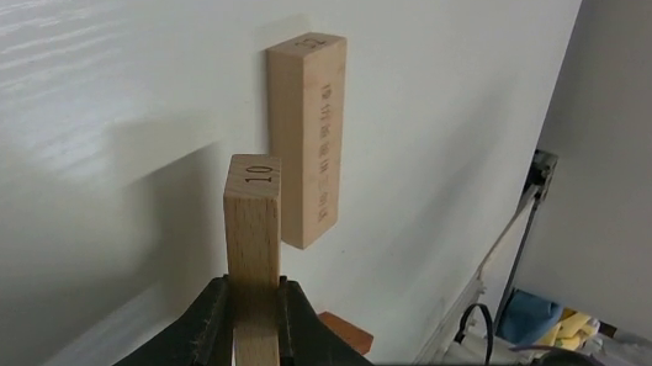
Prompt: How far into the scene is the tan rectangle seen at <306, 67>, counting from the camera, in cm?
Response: approximately 14.7 cm

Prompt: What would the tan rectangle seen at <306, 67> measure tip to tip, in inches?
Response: approximately 3.0 in

